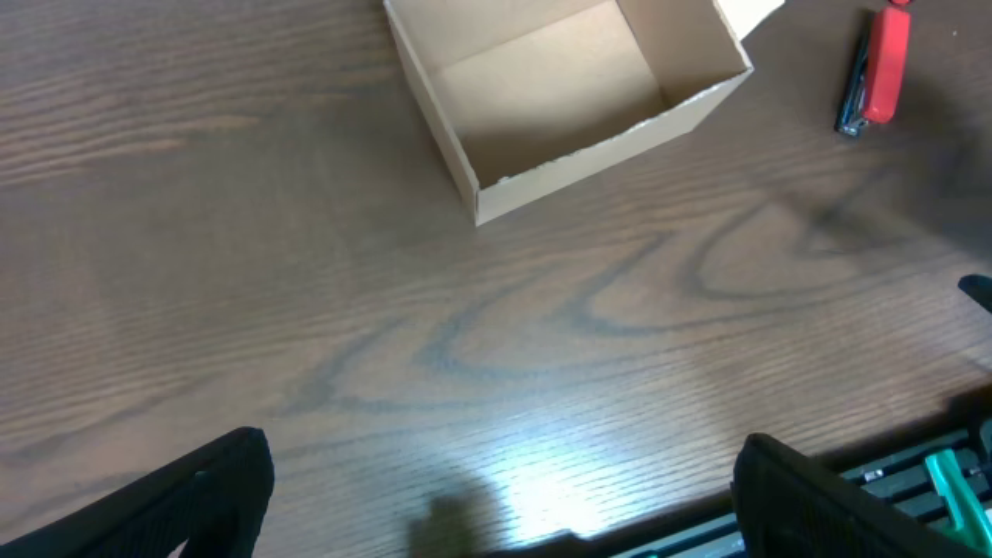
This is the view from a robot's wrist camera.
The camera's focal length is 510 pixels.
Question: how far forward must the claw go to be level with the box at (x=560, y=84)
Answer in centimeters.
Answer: Looking down the gripper's axis, the fingertips are behind the box by 36.6 centimetres.

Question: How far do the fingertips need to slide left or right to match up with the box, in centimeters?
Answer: For the fingers to line up with the box, the hand should shift 4.9 centimetres to the right.

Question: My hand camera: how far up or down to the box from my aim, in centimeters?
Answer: To bring the jaws onto the box vertically in the wrist view, the gripper should travel 3.5 centimetres up.

